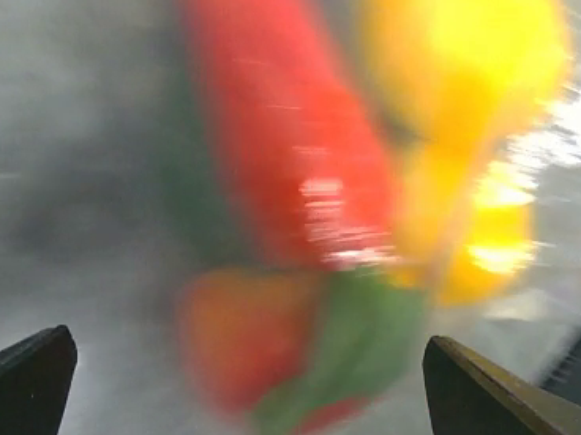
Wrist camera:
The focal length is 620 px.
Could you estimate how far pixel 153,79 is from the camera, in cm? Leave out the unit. 23.0
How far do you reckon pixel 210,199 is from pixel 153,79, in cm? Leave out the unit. 4.9
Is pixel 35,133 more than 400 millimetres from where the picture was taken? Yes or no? no
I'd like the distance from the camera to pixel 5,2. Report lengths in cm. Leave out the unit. 20.5
